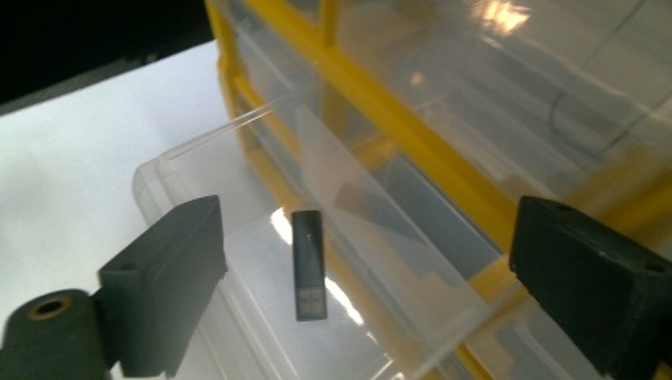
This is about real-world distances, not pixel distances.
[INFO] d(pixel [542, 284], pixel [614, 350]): 2 centimeters
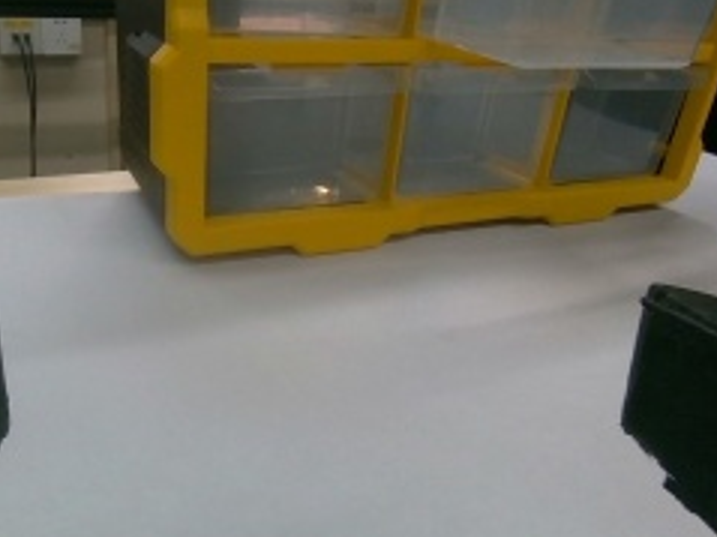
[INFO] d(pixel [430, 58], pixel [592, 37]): 11 centimeters
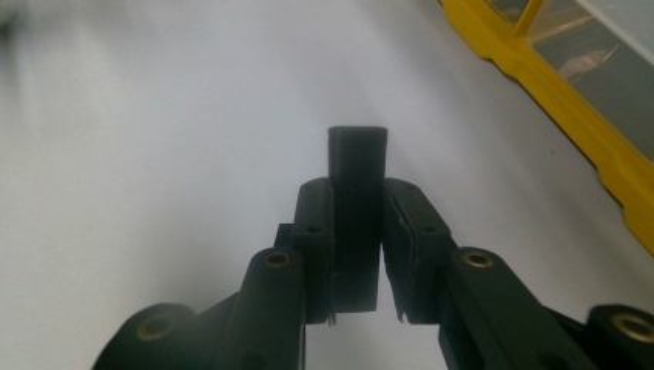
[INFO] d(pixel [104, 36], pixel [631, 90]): 37 centimeters
